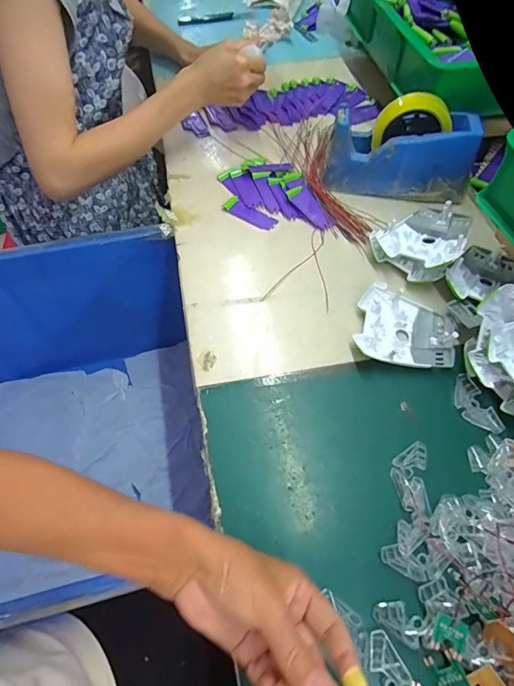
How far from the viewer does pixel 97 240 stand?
598 millimetres

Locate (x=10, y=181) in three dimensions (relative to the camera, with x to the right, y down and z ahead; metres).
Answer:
(-0.388, -0.254, 0.619)

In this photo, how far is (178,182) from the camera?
587 mm

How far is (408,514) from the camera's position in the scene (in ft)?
1.191

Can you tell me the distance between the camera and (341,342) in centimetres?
45.8

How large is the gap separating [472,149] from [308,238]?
0.240m

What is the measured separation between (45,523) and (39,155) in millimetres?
416

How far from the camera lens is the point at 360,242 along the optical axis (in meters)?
0.534

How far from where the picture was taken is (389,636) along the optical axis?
31.6cm

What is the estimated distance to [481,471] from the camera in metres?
0.385

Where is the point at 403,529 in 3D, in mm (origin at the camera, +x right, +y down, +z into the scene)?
(129, 164, 346)

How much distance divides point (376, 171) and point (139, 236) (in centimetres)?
36.3

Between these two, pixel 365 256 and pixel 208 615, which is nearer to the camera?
pixel 208 615

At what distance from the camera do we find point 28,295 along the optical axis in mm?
665

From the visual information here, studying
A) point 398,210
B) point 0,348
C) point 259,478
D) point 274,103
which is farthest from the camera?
point 0,348

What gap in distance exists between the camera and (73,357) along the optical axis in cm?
84.4

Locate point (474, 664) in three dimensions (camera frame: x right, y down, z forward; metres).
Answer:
(0.166, 0.245, 0.300)

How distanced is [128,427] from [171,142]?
535 mm

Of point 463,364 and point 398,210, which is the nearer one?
point 463,364

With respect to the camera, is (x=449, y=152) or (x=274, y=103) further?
(x=274, y=103)

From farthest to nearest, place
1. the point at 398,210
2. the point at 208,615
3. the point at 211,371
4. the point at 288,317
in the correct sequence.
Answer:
the point at 398,210, the point at 288,317, the point at 211,371, the point at 208,615

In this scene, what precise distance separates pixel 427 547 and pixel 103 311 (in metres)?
0.648

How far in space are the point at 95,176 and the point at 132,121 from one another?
0.290 ft
